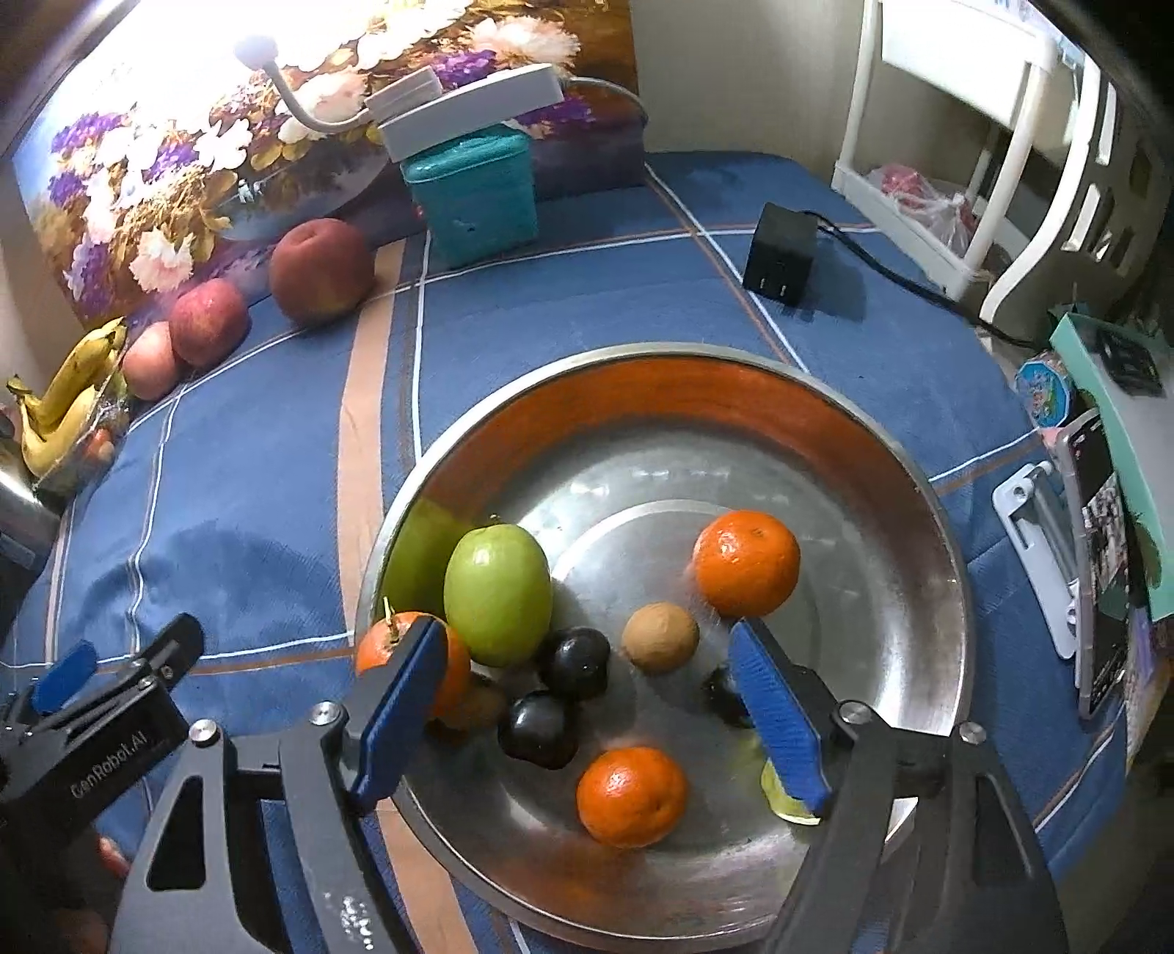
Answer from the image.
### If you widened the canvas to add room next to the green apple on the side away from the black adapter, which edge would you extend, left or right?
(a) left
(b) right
(a)

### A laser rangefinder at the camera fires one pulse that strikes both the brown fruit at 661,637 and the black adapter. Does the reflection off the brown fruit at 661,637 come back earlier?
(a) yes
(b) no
(a)

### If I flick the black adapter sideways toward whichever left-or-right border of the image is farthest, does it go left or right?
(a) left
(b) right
(a)

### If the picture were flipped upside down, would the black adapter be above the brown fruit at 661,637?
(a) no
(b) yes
(a)

